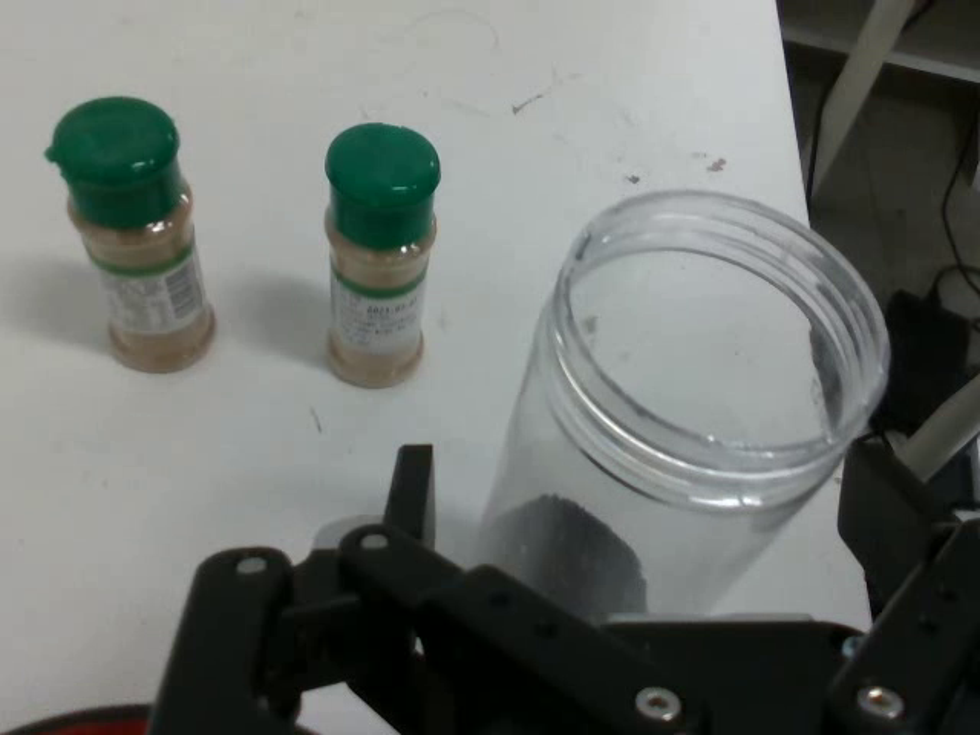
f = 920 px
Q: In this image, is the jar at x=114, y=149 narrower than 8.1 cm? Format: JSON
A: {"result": true}
